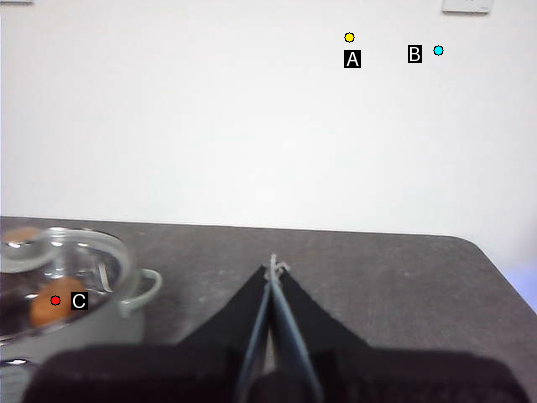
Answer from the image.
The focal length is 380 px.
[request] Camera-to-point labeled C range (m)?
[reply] 0.473 m.
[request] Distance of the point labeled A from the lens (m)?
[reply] 0.719 m.
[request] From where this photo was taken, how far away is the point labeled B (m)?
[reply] 0.716 m.
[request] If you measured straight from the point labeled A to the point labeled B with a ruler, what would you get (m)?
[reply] 0.171 m.
